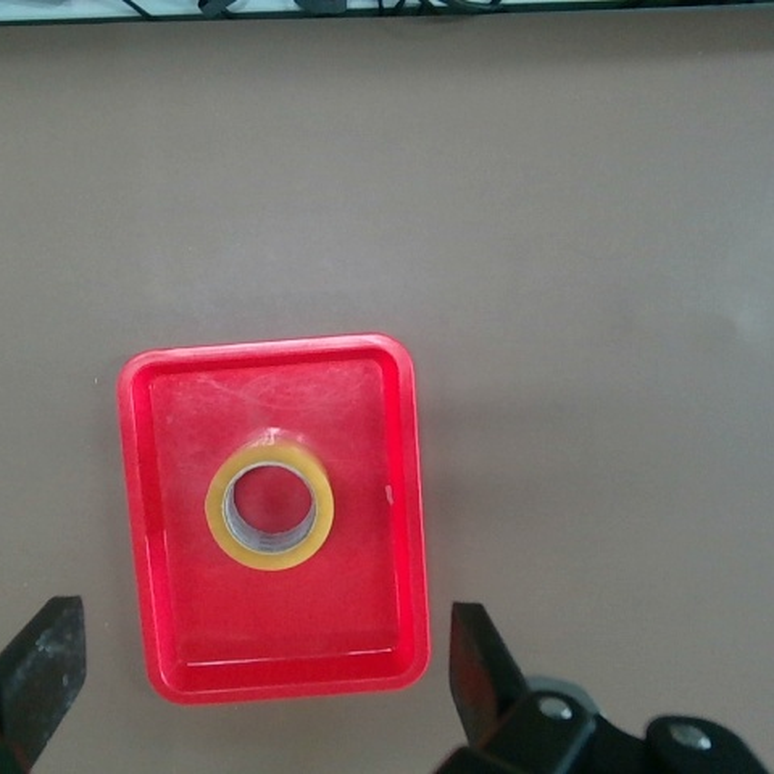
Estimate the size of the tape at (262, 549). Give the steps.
Actual span ≈ 11.2 cm
Edge pixels: (208, 526), (329, 486)
Apparent span = √((329 − 208)² + (526 − 486)²) = 127 px
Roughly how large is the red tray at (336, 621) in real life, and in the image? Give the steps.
Actual span ≈ 33.1 cm
Edge pixels: (262, 344), (290, 696)
Apparent span = √((290 − 262)² + (696 − 344)²) = 353 px
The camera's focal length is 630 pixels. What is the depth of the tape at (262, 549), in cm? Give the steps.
Distance = focal length × actual span ÷ apparent span = 630 × 11.2 ÷ 127 = 55.6 cm
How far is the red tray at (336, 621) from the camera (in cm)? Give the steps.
Distance = focal length × actual span ÷ apparent span = 630 × 33.1 ÷ 353 = 59.1 cm
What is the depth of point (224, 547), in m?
0.549
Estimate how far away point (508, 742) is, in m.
0.097
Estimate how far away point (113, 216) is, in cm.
57.1
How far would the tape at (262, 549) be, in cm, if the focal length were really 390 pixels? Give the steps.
Distance = focal length × actual span ÷ apparent span = 390 × 11.2 ÷ 127 = 34.4 cm
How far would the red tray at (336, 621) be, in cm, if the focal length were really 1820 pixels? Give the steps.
Distance = focal length × actual span ÷ apparent span = 1820 × 33.1 ÷ 353 = 170.7 cm
